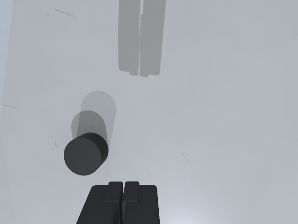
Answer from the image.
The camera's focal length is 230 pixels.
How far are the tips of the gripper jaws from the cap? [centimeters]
7.2 cm
